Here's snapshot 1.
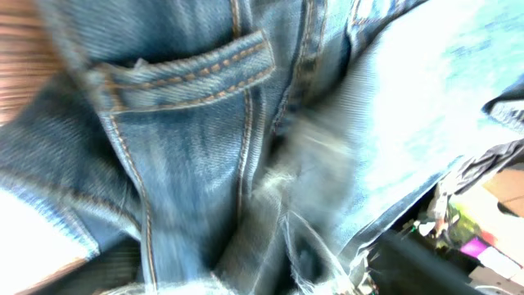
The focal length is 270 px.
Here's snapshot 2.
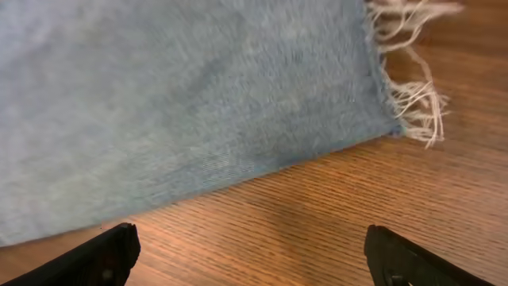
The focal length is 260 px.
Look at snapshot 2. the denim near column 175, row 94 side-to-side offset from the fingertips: 4.6cm left.
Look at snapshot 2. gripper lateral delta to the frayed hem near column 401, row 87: 7.2cm right.
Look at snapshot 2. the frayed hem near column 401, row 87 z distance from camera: 12.3cm.
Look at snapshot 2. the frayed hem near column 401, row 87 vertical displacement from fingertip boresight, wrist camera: 4.4cm up.
